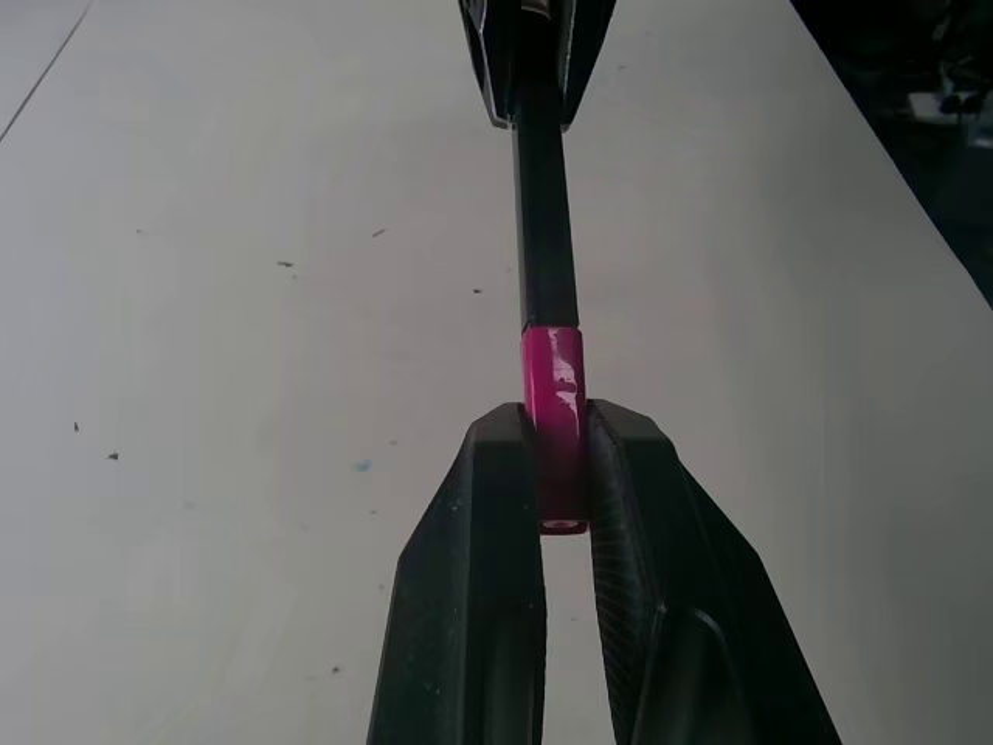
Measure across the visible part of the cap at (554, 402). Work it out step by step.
Real size ≈ 3.3 cm
Edge pixels: (550, 327), (562, 531)
Size in the image = √((562 − 550)² + (531 − 327)²) = 204 px
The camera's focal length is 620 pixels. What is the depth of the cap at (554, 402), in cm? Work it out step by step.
Depth = focal length × real size / size in the image = 620 × 3.3 / 204 = 10.0 cm
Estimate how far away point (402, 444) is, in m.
0.17
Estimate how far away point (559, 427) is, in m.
0.10
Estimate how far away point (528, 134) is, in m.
0.12
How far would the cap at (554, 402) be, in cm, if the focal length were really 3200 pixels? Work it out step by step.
Depth = focal length × real size / size in the image = 3200 × 3.3 / 204 = 51.8 cm
